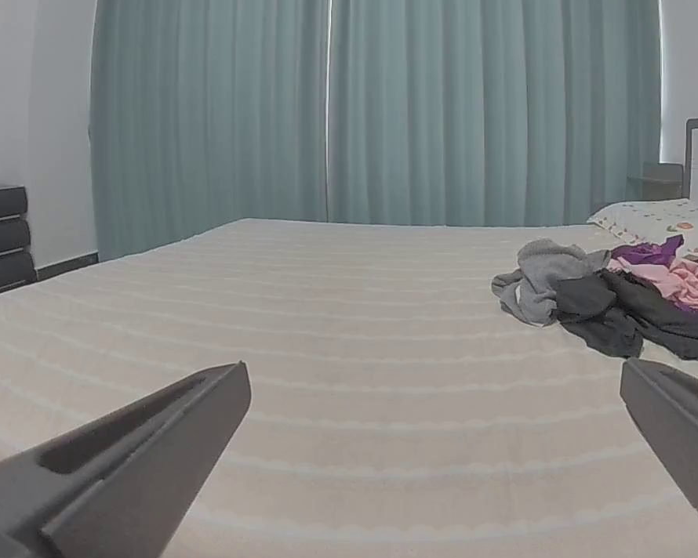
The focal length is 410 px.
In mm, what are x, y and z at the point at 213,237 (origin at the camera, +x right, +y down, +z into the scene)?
(-490, -135, 1474)

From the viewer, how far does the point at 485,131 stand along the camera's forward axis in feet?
5.767

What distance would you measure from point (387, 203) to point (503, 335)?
1420 millimetres

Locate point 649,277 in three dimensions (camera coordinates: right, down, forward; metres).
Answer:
(0.580, 0.026, 0.668)

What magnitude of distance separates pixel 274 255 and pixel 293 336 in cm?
55.5

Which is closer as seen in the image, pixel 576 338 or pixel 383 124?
pixel 576 338

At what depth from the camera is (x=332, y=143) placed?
77.49 inches

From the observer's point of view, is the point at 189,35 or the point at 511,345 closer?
the point at 511,345

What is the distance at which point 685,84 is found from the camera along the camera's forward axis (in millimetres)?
1219

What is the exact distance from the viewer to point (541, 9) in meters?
1.487

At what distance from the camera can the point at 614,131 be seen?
5.250 ft

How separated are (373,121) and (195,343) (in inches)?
59.95

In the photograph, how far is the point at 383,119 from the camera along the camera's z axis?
6.127ft

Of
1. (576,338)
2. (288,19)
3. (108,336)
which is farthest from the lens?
(288,19)

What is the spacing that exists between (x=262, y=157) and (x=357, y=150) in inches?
20.64

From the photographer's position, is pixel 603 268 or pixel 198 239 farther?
pixel 198 239

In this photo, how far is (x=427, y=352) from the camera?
0.638 m

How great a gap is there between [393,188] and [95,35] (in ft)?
7.135

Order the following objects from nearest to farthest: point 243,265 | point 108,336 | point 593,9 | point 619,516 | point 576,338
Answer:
1. point 619,516
2. point 576,338
3. point 108,336
4. point 243,265
5. point 593,9

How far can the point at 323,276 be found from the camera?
1019 mm

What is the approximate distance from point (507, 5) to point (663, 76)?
2.858ft

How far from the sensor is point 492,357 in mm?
598

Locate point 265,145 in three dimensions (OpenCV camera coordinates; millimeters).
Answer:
(-456, -681, 2072)
